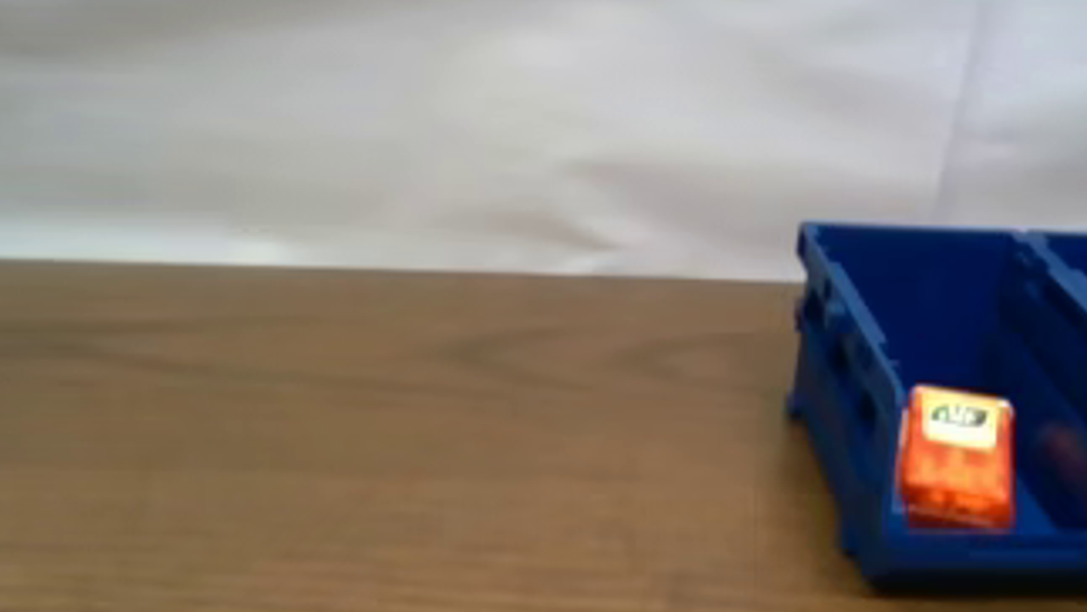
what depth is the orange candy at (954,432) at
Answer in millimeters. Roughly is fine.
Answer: 394
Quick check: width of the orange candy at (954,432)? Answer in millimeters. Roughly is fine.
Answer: 39
